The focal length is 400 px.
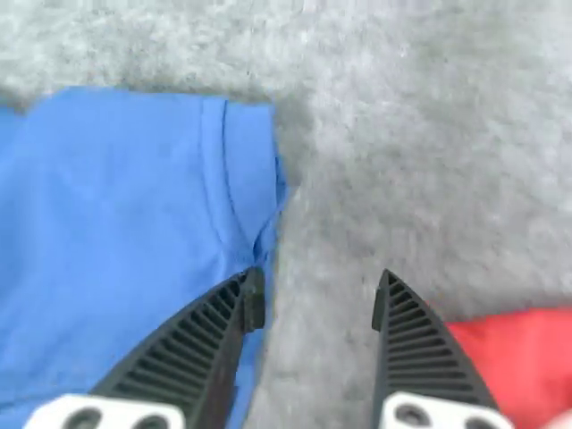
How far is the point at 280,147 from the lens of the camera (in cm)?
17.9

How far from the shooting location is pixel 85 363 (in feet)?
0.518

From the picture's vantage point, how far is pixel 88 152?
0.534 ft

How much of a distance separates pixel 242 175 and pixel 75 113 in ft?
0.230

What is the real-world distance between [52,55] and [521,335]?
22.9 cm

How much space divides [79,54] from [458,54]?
0.549 ft

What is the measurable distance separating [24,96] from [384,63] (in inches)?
6.07

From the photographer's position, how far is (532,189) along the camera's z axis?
7.71 inches

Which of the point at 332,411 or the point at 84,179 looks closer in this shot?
the point at 84,179

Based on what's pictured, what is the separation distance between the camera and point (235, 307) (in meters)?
0.111

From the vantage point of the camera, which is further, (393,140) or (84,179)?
(393,140)

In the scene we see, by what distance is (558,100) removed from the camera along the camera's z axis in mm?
197

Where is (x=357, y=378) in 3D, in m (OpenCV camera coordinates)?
(0.029, 0.075, 0.186)

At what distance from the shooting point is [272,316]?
0.181 m

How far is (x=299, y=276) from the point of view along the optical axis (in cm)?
18.1

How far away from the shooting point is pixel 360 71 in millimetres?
183

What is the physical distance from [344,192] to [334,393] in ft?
0.302

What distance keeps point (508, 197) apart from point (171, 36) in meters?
0.171

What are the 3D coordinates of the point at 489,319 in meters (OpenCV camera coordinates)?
(0.087, 0.047, 0.181)

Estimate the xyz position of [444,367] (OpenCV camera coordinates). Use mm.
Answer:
(32, 33, 87)
